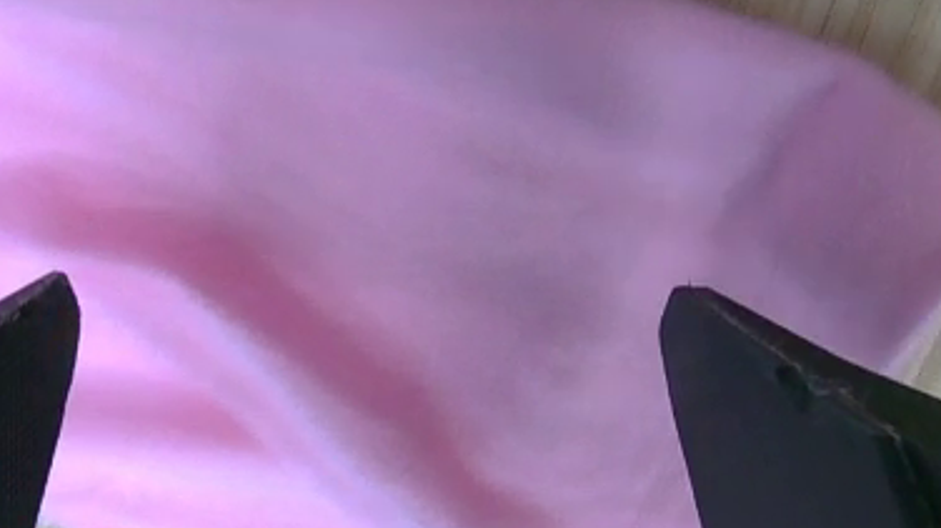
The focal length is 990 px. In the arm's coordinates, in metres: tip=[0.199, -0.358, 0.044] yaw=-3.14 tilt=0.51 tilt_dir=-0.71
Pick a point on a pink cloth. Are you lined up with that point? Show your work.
Pink cloth: at (374, 211)
Spot straight below the gripper: (456, 185)
Gap right in the image ≈ -0.017 m
Gap up in the image ≈ -0.010 m
Image right, in the arm's axes = (cos(yaw), sin(yaw)) = (cos(-3.14), sin(-3.14)) = (-1.000, -0.002)
Image up, in the arm's axes = (-sin(yaw), cos(yaw)) = (0.002, -1.000)
Move = gap right × image right + gap up × image up = -0.017 × (-1.000, -0.002) + (-0.010) × (0.002, -1.000) = (0.017, 0.010) m
New position = tip + move = (0.199, -0.358) + (0.017, 0.010) = (0.216, -0.348) m
Length of the move = √(0.017² + 0.010²) = 0.01972 m
Lined up (within 0.02 m)? 0.01972 < 0.02, so yes
